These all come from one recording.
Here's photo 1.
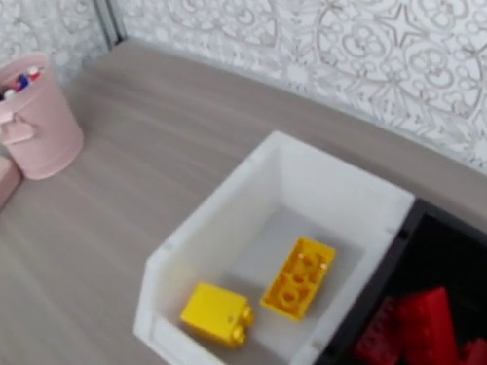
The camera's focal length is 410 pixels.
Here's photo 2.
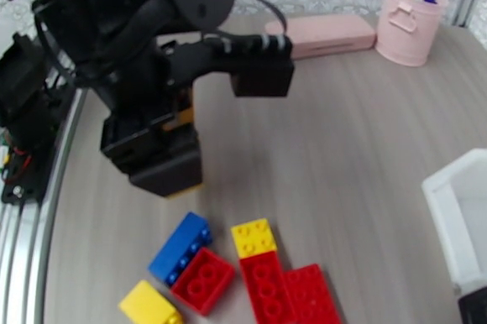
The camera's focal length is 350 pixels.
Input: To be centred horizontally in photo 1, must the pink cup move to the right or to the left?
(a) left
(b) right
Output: b
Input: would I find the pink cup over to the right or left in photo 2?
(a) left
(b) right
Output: b
